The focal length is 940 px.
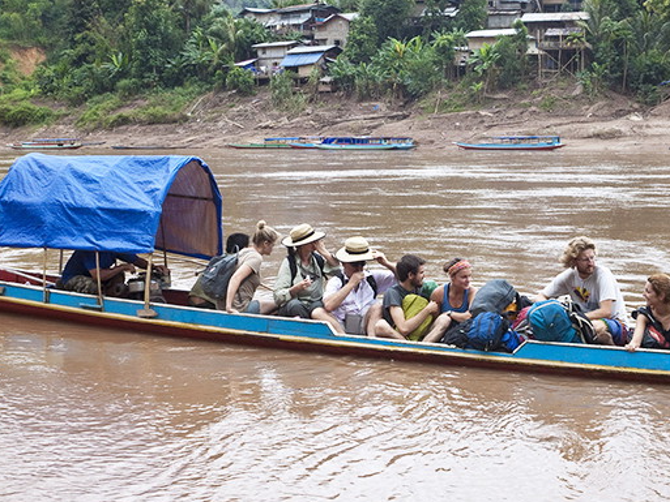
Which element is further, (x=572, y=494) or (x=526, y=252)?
(x=526, y=252)

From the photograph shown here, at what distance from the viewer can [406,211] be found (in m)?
21.3

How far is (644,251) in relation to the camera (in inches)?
590

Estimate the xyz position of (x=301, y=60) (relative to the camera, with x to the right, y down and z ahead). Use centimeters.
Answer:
(-215, -1217, 5939)

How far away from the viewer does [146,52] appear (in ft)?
212

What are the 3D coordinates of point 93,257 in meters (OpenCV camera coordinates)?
(-2.72, 0.06, 10.97)

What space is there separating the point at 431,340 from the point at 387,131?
44.7m

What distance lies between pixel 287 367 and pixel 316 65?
169 ft

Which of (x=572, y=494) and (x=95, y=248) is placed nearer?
(x=572, y=494)

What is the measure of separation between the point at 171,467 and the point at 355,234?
1157 centimetres

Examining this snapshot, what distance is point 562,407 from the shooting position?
7.33 meters

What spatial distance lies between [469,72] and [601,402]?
48433 mm

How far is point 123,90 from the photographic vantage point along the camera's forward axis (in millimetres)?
63264

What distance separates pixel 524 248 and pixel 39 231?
331 inches

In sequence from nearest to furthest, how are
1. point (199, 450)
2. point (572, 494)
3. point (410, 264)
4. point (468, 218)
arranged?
point (572, 494) → point (199, 450) → point (410, 264) → point (468, 218)

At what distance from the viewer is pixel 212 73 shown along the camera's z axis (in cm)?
6250

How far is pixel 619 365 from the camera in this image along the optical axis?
24.7 ft

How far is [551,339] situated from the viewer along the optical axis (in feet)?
25.6

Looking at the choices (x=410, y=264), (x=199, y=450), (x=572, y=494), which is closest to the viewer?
(x=572, y=494)

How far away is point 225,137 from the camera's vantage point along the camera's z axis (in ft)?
185

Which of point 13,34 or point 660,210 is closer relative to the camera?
point 660,210

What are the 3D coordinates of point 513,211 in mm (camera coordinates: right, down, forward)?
(4076, -889, 21030)

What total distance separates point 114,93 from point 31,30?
19.4 metres
